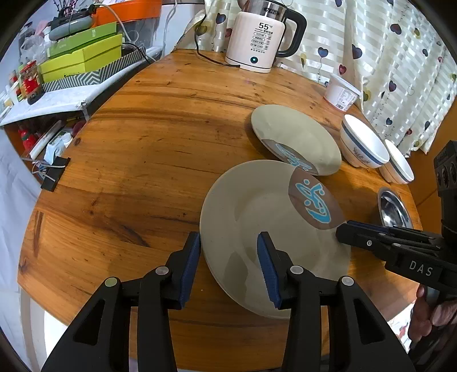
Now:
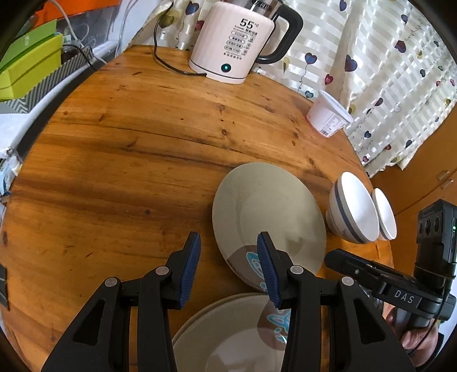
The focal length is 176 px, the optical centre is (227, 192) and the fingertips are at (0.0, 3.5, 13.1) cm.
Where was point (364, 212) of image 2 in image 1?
[374, 144]
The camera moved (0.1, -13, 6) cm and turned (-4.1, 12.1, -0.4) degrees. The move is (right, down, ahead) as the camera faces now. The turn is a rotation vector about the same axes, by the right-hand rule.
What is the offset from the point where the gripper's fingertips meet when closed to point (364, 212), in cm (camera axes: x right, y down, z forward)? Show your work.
Same point in image 1: (374, 144)
Lens distortion: too large to triangulate
Estimated depth: about 22.6 cm
Right of the camera: about 22.9 cm
Down from the camera: about 3.5 cm
From the fingertips = (right, down, depth) - fingertips = (22.9, 3.5, 22.6) - (0.0, 3.5, 13.1) = (22.9, 0.0, 9.5) cm
Would closing now pinch that exact spot? no
